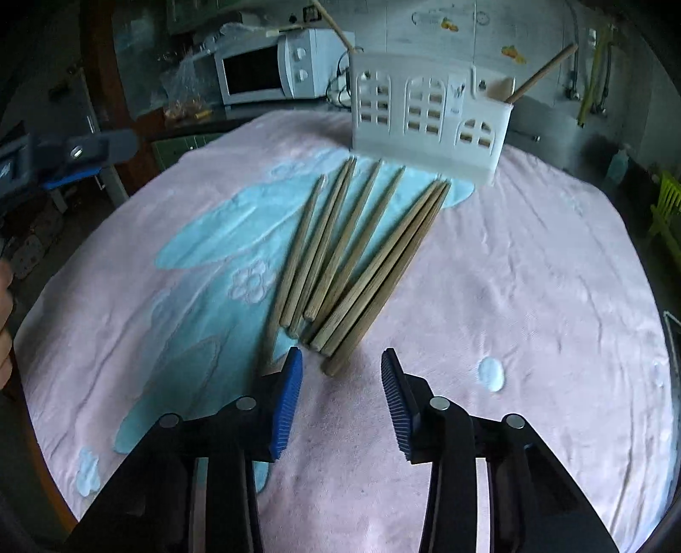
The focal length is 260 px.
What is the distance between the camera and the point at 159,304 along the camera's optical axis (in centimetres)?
17.4

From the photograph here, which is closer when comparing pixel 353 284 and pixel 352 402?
pixel 352 402

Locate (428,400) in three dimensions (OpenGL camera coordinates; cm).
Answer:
(3.0, -3.8, -8.1)

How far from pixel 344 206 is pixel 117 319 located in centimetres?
23.2

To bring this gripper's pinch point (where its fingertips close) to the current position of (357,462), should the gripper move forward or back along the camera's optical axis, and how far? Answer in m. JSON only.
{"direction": "back", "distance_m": 0.021}

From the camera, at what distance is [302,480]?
103 mm

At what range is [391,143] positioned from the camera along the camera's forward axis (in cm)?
28.1

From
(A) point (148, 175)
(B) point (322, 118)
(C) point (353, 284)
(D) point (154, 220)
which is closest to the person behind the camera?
(C) point (353, 284)

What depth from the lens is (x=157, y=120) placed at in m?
0.792

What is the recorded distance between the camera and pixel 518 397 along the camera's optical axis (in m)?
0.119

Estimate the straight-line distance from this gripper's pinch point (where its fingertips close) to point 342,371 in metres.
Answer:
0.014

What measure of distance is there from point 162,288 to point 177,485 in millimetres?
182

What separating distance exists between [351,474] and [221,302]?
140 millimetres

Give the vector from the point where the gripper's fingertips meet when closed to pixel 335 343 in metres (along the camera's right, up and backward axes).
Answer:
(-0.003, 0.005, -0.019)

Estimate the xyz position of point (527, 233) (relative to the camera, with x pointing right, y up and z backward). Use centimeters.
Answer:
(18.6, 5.5, -20.7)

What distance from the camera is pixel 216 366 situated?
0.144m

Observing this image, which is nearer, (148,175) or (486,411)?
(486,411)

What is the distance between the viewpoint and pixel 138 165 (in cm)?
83.3

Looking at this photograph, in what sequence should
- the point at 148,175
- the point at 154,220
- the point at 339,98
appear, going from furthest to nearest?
1. the point at 148,175
2. the point at 339,98
3. the point at 154,220

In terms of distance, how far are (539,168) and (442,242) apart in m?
0.334

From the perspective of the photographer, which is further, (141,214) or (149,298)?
(141,214)

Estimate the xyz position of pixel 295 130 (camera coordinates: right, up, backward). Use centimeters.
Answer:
(-7.8, 28.0, -39.7)

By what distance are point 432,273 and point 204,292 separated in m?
0.169

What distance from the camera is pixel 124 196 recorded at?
110.1 cm

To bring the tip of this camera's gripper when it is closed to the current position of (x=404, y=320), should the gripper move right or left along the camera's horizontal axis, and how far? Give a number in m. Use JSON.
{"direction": "right", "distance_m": 0.039}

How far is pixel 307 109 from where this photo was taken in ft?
1.921

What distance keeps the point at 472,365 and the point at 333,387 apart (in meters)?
0.082
